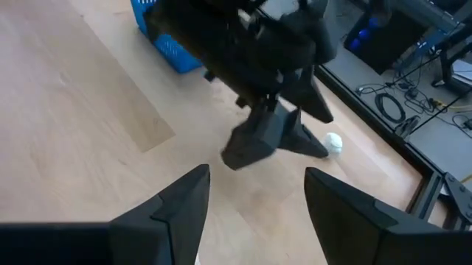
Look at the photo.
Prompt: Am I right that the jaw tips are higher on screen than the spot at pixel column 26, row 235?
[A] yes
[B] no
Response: A

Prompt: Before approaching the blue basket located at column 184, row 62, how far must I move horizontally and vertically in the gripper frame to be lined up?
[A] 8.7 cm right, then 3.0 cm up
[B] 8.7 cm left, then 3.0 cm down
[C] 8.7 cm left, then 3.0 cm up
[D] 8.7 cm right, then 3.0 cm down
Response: C

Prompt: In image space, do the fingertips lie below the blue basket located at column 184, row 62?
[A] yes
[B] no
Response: A

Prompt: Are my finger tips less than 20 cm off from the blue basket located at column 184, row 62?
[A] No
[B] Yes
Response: A

